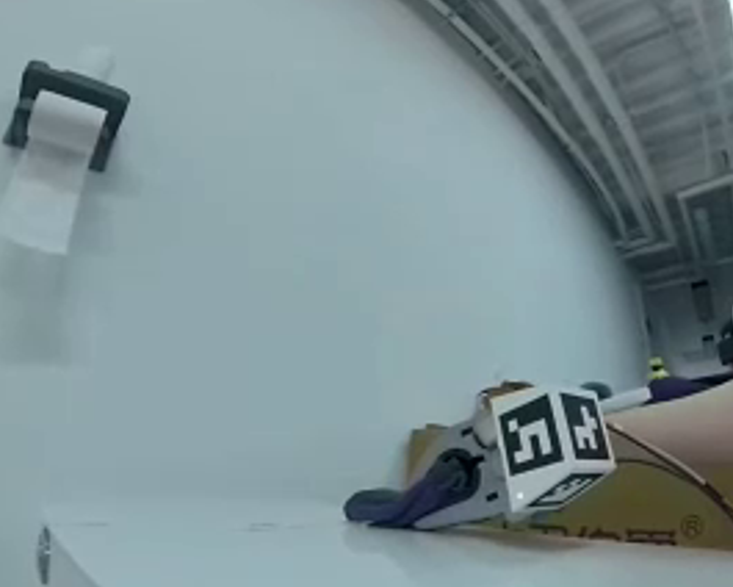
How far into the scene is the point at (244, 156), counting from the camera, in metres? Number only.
0.876
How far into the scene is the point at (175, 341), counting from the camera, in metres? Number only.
0.649
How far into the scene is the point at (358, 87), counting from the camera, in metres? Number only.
1.260
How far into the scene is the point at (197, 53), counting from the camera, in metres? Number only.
0.872
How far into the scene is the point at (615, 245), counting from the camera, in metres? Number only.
3.564
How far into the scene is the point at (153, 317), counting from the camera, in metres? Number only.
0.637
